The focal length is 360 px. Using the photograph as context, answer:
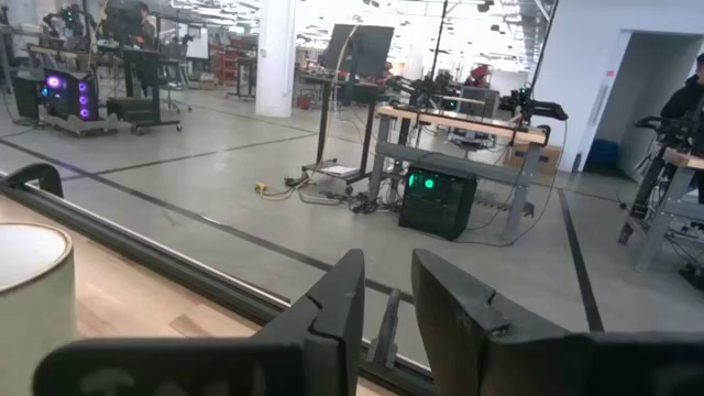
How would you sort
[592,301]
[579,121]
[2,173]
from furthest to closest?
1. [579,121]
2. [592,301]
3. [2,173]

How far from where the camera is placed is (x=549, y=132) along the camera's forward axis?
2.605m

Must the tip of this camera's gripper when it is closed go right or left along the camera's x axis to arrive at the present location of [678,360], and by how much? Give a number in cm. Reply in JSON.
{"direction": "right", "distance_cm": 2.2}

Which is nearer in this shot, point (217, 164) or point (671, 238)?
point (671, 238)

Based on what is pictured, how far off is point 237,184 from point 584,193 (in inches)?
159.58

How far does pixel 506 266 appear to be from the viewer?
91.87 inches

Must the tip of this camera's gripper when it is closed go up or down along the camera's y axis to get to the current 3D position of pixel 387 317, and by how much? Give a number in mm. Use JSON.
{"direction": "down", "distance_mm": 85}

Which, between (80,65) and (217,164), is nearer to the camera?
(217,164)

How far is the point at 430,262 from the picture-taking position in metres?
0.093

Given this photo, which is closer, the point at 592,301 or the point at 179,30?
the point at 592,301

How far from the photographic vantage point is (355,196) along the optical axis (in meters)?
3.229

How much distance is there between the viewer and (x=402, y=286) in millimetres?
2009

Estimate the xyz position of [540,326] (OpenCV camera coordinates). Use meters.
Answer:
(0.032, 0.022, 0.060)

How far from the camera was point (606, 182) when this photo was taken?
5.017 metres

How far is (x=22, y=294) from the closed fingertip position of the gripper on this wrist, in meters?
0.195

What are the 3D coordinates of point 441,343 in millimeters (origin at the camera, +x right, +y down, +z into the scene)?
(21, 34, 83)

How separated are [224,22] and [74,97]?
227.9 cm

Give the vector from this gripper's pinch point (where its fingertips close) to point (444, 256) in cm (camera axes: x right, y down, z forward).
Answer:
(59.6, 35.9, 224.8)

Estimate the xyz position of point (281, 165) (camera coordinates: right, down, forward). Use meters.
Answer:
(-0.765, -0.363, 3.808)

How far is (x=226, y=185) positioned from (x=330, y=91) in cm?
123.1

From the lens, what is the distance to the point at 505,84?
4.238m

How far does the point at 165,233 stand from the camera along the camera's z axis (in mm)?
2223

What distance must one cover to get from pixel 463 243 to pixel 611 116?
4.634 metres

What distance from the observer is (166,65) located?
466.2 cm

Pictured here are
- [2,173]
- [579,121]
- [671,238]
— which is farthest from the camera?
[579,121]

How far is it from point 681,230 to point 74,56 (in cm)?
583.4

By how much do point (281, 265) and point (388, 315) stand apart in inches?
71.23
